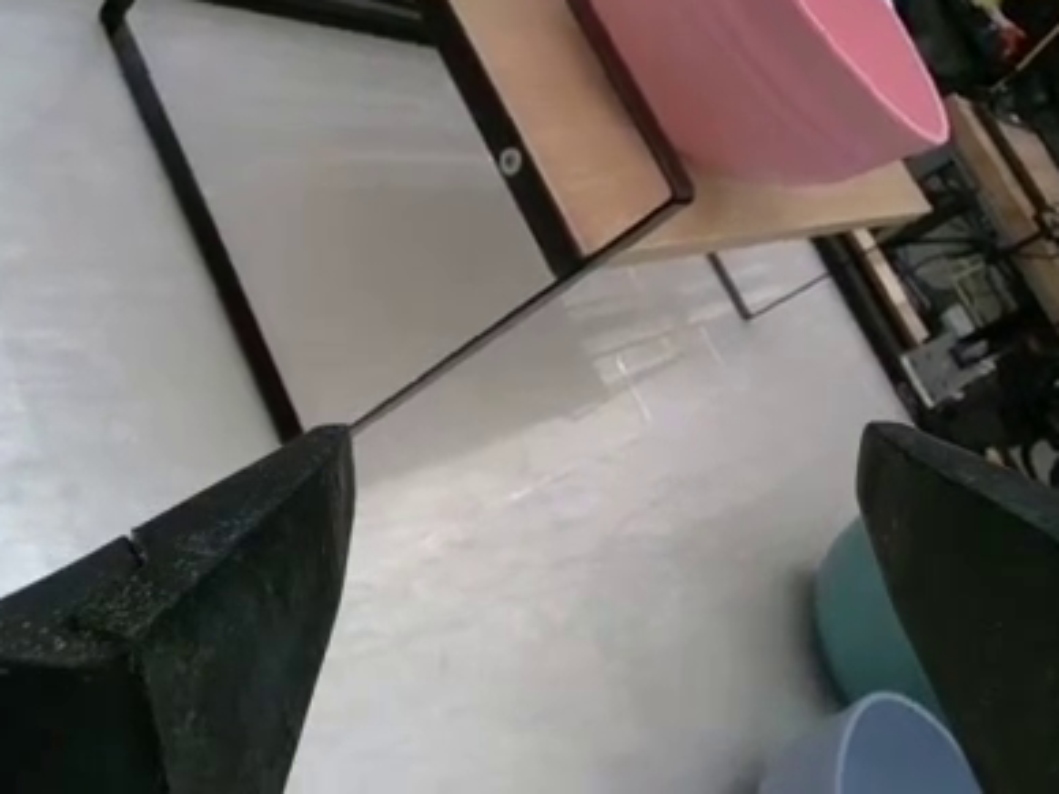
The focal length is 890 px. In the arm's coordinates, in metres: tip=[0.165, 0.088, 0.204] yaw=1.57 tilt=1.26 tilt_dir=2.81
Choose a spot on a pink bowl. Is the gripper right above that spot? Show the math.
Pink bowl: at (743, 4)
Where the gripper would land: left of the picture
Offset right in the picture ≈ 0.045 m
Offset up in the picture ≈ 0.156 m
Picture right, in the arm's axes = (cos(yaw), sin(yaw)) = (cos(1.57), sin(1.57)) = (0.001, 1.000)
Picture up, in the arm's axes = (-sin(yaw), cos(yaw)) = (-1.000, 0.001)
Move = offset right · picture right + offset up · picture up = 0.045 · (0.001, 1.000) + 0.156 · (-1.000, 0.001) = (-0.156, 0.045) m
New position = tip + move = (0.165, 0.088) + (-0.156, 0.045) = (0.009, 0.133) m
Length of the move = √((-0.156)² + 0.045²) = 0.162 m
Lined up (within 0.02 m)? 0.162 ≥ 0.02, so no
